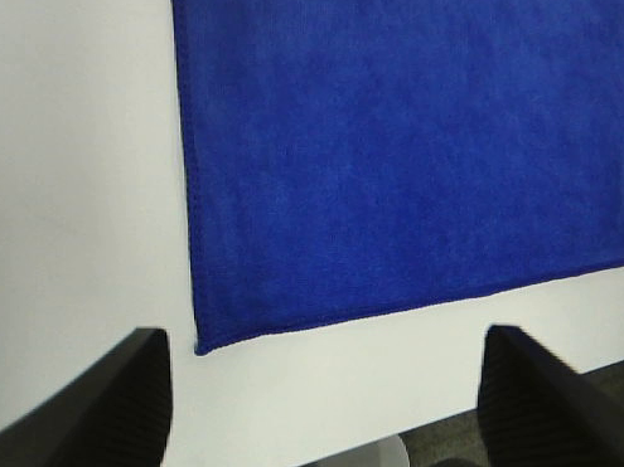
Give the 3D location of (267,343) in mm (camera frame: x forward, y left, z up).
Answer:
(270, 19, -47)

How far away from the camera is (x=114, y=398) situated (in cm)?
9.2

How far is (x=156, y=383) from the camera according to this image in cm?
11.0

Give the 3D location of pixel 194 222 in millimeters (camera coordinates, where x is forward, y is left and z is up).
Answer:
(253, 47, 5)

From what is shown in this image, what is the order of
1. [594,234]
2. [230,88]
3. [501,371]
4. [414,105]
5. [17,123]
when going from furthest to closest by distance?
1. [594,234]
2. [414,105]
3. [230,88]
4. [17,123]
5. [501,371]

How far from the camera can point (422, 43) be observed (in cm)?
32.1

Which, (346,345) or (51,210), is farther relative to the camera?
(346,345)

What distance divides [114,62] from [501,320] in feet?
0.783

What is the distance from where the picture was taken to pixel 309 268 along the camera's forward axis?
28.0 centimetres

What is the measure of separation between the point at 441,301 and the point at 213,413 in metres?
0.131

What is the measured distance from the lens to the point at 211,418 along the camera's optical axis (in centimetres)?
25.7

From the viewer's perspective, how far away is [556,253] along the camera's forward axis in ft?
1.219

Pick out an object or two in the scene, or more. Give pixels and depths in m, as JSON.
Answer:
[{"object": "towel", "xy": [417, 123], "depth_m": 0.317}]

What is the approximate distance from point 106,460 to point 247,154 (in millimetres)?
188

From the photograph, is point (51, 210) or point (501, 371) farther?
point (51, 210)

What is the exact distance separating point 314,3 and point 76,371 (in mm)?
189

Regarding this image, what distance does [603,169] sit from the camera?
1.306 feet

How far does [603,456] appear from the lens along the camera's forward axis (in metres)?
0.077
